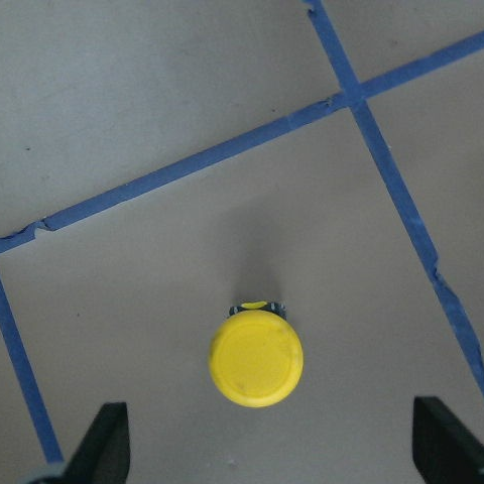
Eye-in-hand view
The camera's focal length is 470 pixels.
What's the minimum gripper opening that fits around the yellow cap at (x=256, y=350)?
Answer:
3.9 centimeters
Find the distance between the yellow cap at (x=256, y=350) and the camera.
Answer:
19.2 centimeters
